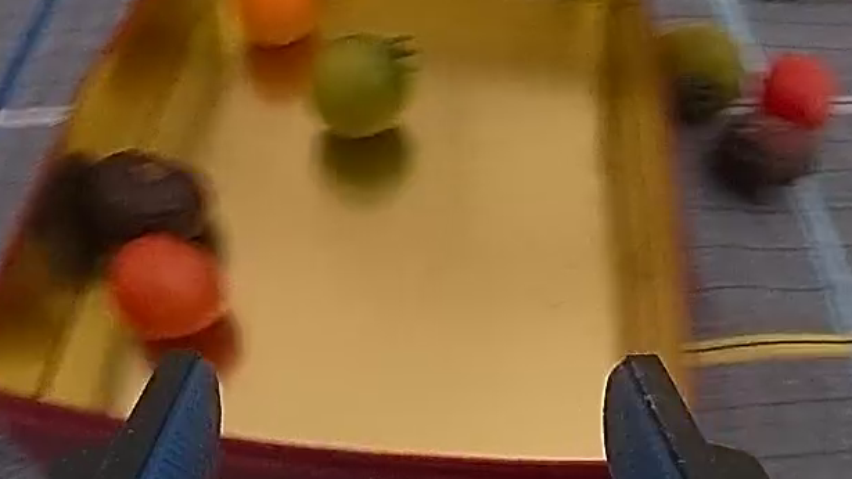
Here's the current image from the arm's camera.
- Suppose a bug flipped the camera feed horizontally. Would the red fruit at pixel (800, 87) then show up to the left or right of the green tomato at pixel (360, 80)?
- Left.
- Which side of the green tomato at pixel (360, 80), left or right in the image, would need padding to protect it from a sideways knock against the red fruit at pixel (800, 87)?
- Right.
